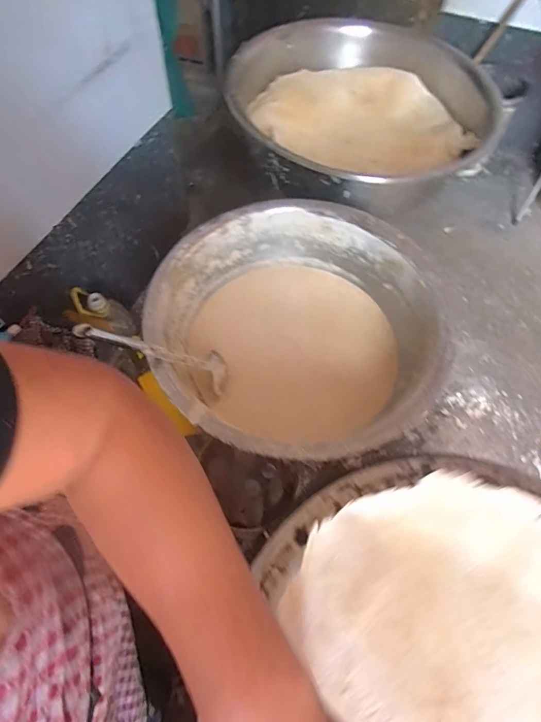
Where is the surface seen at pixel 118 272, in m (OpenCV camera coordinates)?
(-0.501, -0.294, 1.338)

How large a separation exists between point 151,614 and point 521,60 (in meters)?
2.39

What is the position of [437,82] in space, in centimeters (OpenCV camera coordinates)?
(46.7, -77.7, 113.2)

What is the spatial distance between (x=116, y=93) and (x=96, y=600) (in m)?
1.19

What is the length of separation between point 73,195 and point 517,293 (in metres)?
1.64

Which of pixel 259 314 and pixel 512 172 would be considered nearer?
pixel 259 314

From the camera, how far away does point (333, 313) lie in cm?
89.7

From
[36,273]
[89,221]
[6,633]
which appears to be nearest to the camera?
[6,633]

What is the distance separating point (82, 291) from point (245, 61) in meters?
0.75

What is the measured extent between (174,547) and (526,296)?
182.8 centimetres

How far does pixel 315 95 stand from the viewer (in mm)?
1145

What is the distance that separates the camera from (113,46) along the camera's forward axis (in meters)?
1.01

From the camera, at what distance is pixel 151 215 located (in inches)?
55.42

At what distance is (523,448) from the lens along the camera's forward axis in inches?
52.62

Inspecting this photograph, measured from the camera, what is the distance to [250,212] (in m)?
0.85

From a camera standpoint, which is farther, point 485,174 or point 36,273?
point 485,174

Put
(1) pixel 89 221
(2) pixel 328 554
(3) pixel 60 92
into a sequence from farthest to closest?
(1) pixel 89 221
(3) pixel 60 92
(2) pixel 328 554

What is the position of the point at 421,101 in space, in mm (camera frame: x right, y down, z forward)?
(420, -723, 1128)

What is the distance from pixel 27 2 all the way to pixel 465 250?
167.0 cm

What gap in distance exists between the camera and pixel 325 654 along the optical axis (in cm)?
31.7

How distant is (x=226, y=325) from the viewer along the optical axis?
89.0cm

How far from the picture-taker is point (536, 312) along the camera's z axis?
5.234 feet

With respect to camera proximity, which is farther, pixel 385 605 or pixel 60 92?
pixel 60 92
